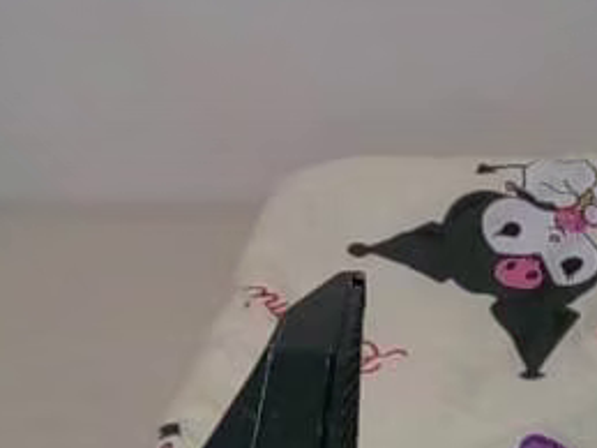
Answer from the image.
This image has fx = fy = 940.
how far away is the surface at x=397, y=31 from the camera in this shot
Round it.
=> 0.91 meters
Tell me the distance between the surface at x=434, y=349 and the surface at x=397, y=31. Round it.
=> 0.36 meters
Please tell me the depth of the surface at x=420, y=236 as seen from the camera. Round it.
=> 0.80 meters
Is the surface at x=538, y=349 less than 1 meter out from the lens?
=> Yes
The surface at x=363, y=56 is how far from the camera? Round it.
=> 0.92 meters
Could you estimate how far the surface at x=478, y=160 is from the camera? Round it.
=> 0.86 meters
how far away is the surface at x=434, y=349 from the camera in this shot
Round it.
=> 0.69 meters
What's the as-the-crow-flies distance from the surface at x=363, y=56 to the surface at x=538, y=349? Round it.
=> 0.37 meters
